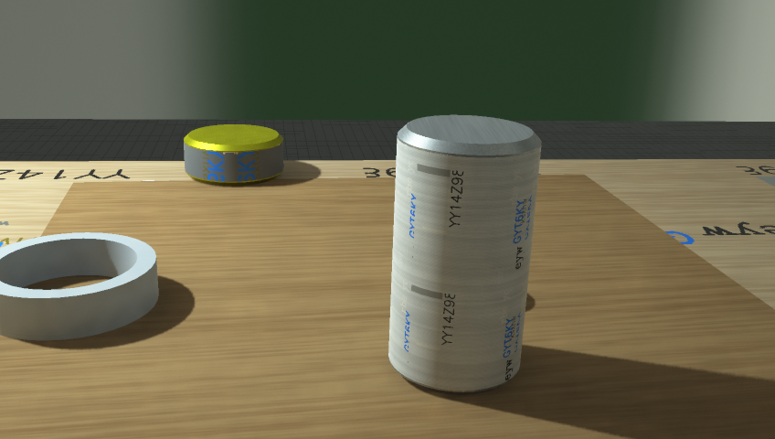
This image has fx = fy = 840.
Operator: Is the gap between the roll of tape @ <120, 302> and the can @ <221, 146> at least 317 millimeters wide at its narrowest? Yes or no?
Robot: No
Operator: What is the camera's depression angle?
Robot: Approximately 19 deg
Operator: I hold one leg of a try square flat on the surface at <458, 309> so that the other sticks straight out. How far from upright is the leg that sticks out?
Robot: Approximately 90 deg
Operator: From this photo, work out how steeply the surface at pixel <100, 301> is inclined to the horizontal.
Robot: Approximately 90 deg
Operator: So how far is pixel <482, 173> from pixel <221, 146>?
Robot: Approximately 376 millimeters
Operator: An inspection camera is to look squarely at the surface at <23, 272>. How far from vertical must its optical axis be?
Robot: Approximately 90 deg
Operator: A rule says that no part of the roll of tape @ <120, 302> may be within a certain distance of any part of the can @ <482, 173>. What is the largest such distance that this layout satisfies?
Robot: Approximately 141 millimeters
